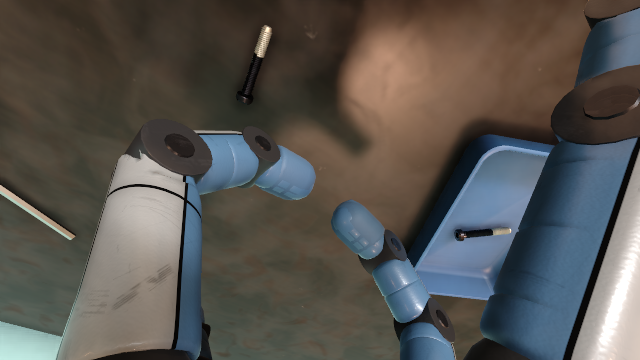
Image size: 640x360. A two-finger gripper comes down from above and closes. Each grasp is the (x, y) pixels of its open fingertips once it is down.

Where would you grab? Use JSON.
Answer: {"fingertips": [[213, 48], [293, 89]]}

